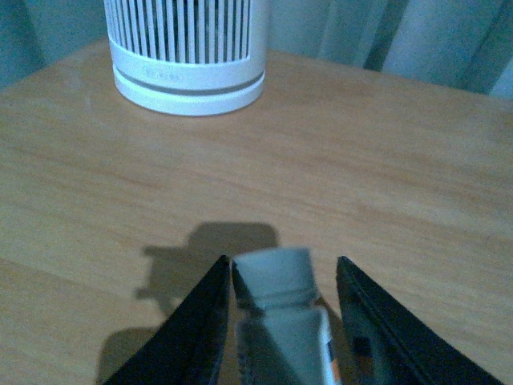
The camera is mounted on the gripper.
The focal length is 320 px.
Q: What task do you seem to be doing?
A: I seem to be grasping or placing a small object on a wooden surface.
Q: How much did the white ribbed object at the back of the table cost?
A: Can't tell from the photo.
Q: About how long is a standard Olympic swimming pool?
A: 50 metres.
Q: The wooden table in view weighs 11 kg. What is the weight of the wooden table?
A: The wooden table weighs 11 kg.
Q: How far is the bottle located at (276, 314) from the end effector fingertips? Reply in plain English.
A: Looks like 1.8 cm.
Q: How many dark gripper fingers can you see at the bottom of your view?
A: Two.
